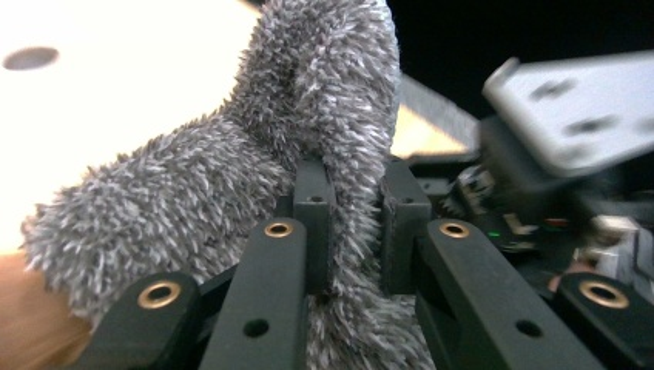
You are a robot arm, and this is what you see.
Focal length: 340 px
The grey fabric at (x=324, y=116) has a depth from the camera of 11 cm.
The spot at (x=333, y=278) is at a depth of 9 cm.
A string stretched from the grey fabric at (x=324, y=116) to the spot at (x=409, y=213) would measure 4 cm.
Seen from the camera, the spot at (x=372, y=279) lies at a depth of 9 cm.
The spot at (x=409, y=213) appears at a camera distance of 9 cm.
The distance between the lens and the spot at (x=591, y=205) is 12 cm.
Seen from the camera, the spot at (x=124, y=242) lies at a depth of 11 cm.
